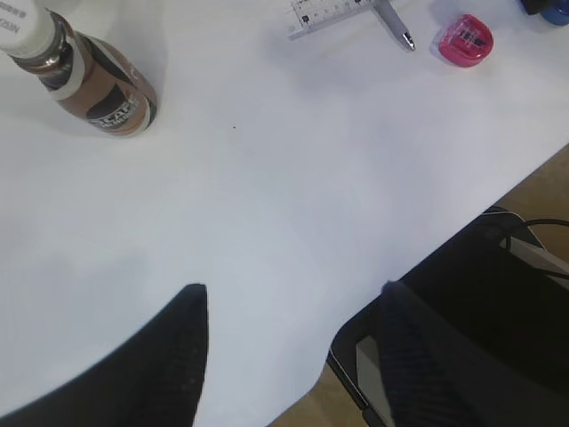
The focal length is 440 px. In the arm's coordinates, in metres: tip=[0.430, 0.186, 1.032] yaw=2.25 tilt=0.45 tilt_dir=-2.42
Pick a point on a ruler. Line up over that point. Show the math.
Ruler: pixel (311, 15)
Spot straight below the gripper: (295, 259)
Offset right in the picture ≈ 0.013 m
Offset up in the picture ≈ 0.220 m
Picture right, in the arm's axes = (cos(yaw), sin(yaw)) = (cos(2.25), sin(2.25)) = (-0.628, 0.778)
Picture up, in the arm's axes = (-sin(yaw), cos(yaw)) = (-0.778, -0.628)
Move = offset right * picture right + offset up * picture up = 0.013 * (-0.628, 0.778) + 0.220 * (-0.778, -0.628) = (-0.179, -0.128) m
New position = tip + move = (0.430, 0.186) + (-0.179, -0.128) = (0.251, 0.058) m
Length of the move = sqrt((-0.179)^2 + (-0.128)^2) = 0.220 m
Lined up to begin with (within 0.02 m)? 0.220 >= 0.02, so no
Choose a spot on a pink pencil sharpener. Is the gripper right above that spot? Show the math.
Pink pencil sharpener: pixel (467, 42)
Spot straight below the gripper: (295, 259)
Offset right in the picture ≈ 0.144 m
Offset up in the picture ≈ 0.187 m
Picture right, in the arm's axes = (cos(yaw), sin(yaw)) = (cos(2.25), sin(2.25)) = (-0.628, 0.778)
Picture up, in the arm's axes = (-sin(yaw), cos(yaw)) = (-0.778, -0.628)
Move = offset right * picture right + offset up * picture up = 0.144 * (-0.628, 0.778) + 0.187 * (-0.778, -0.628) = (-0.236, -0.005) m
New position = tip + move = (0.430, 0.186) + (-0.236, -0.005) = (0.194, 0.181) m
Length of the move = sqrt((-0.236)^2 + (-0.005)^2) = 0.236 m
Lined up (within 0.02 m)? 0.236 >= 0.02, so no
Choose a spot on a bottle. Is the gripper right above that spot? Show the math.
Bottle: pixel (85, 75)
Spot straight below the gripper: (295, 259)
Offset right in the picture ≈ -0.133 m
Offset up in the picture ≈ 0.122 m
Picture right, in the arm's axes = (cos(yaw), sin(yaw)) = (cos(2.25), sin(2.25)) = (-0.628, 0.778)
Picture up, in the arm's axes = (-sin(yaw), cos(yaw)) = (-0.778, -0.628)
Move = offset right * picture right + offset up * picture up = -0.133 * (-0.628, 0.778) + 0.122 * (-0.778, -0.628) = (-0.011, -0.180) m
New position = tip + move = (0.430, 0.186) + (-0.011, -0.180) = (0.419, 0.006) m
Length of the move = sqrt((-0.011)^2 + (-0.180)^2) = 0.180 m
Lined up (within 0.02 m)? 0.180 >= 0.02, so no
